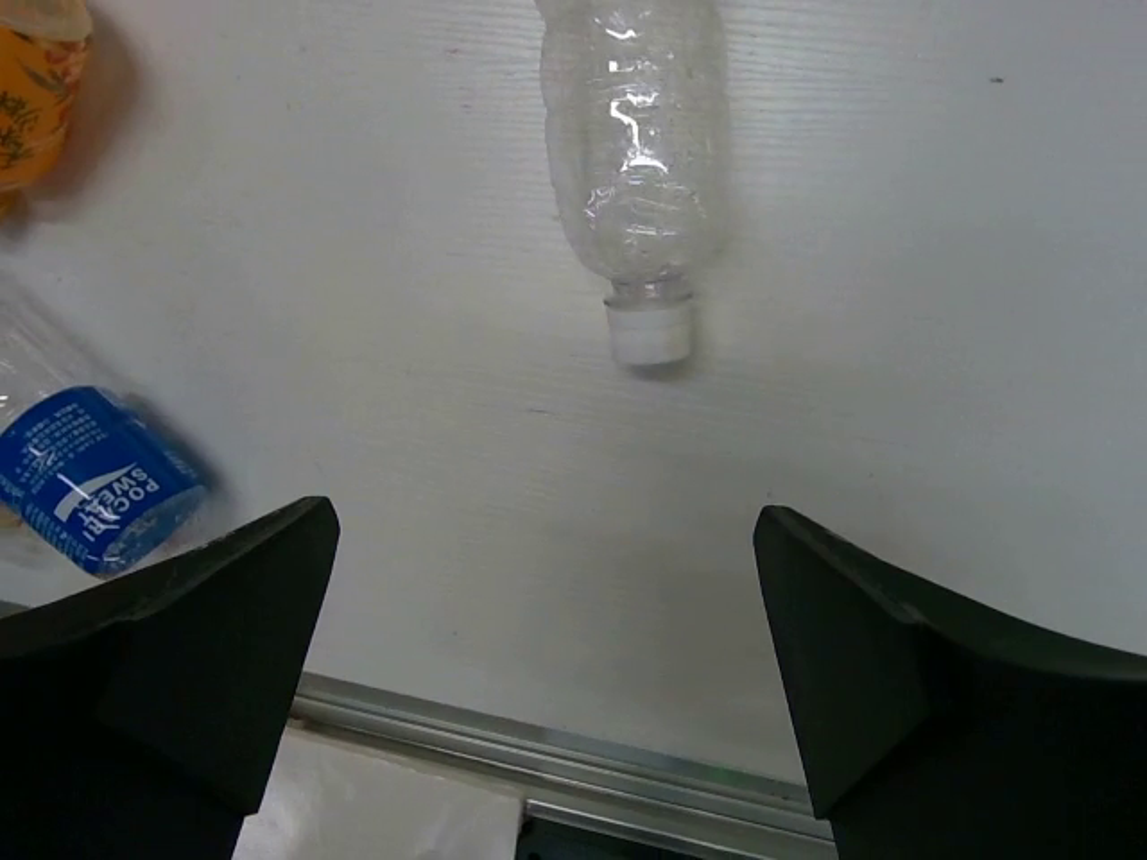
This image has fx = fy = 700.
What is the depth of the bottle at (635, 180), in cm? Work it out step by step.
Real size ~ 6.7 cm
Edges: (554, 184), (724, 177)
Size in pixels = sqrt((724 - 554)**2 + (184 - 177)**2) = 170 px
Depth = focal length * real size / size in pixels = 700 * 6.7 / 170 = 27.6 cm
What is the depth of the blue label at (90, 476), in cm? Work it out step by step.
Real size ~ 7.9 cm
Edges: (24, 414), (161, 543)
Size in pixels = sqrt((161 - 24)**2 + (543 - 414)**2) = 188 px
Depth = focal length * real size / size in pixels = 700 * 7.9 / 188 = 29.4 cm
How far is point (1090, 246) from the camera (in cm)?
25.0
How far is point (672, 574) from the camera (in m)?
0.313
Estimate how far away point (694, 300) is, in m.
0.283
